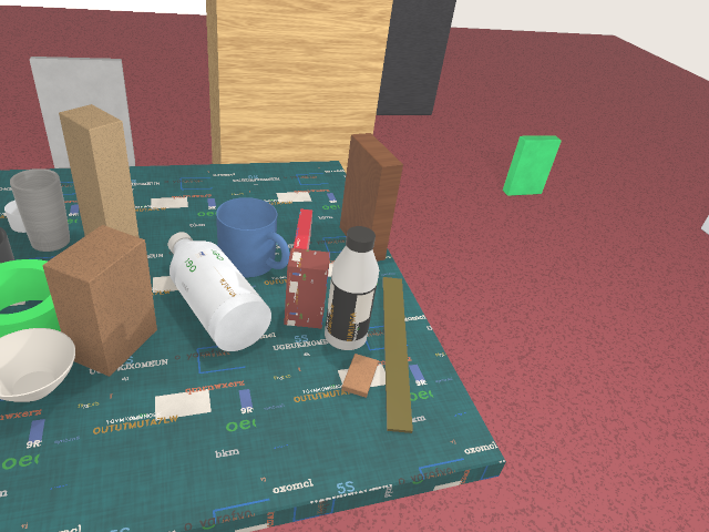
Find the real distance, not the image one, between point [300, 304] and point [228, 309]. 9.4 cm
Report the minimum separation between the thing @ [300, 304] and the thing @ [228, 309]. 2.4 cm
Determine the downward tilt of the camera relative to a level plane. 37 degrees
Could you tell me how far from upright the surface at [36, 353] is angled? 36 degrees
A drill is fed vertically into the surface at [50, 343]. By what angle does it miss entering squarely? 59 degrees
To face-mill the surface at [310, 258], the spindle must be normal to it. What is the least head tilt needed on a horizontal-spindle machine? 90 degrees
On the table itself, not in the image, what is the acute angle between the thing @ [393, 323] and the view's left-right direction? 89 degrees
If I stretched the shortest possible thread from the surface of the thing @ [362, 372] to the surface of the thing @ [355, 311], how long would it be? 1.3 cm
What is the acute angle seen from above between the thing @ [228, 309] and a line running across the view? 54 degrees
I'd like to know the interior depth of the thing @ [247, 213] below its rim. 7.4 cm
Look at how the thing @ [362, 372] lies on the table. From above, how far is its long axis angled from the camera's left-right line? 74 degrees
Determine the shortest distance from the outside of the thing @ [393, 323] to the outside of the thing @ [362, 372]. 0.9 cm
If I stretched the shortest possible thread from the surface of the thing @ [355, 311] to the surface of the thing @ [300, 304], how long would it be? 0.4 cm
